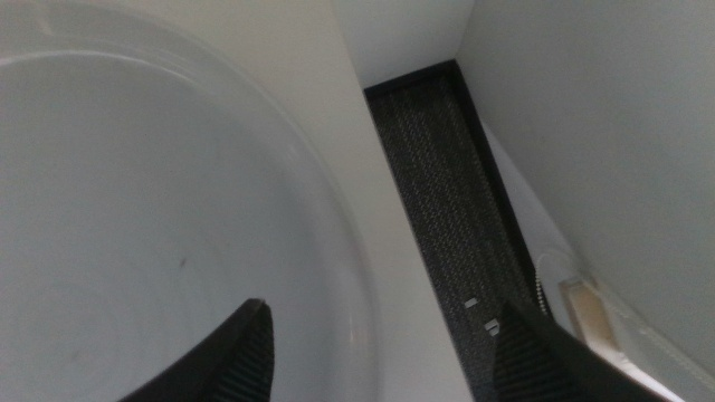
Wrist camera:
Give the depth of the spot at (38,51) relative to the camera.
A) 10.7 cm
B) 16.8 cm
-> B
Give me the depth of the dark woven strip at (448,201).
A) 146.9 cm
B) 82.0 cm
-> B
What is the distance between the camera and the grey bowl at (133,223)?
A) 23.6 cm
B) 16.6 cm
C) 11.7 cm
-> B
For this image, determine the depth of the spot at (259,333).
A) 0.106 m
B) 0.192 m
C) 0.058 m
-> A
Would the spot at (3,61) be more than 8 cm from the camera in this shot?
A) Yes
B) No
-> A
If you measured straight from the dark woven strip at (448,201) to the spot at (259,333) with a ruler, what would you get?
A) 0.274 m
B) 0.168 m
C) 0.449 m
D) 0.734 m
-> D
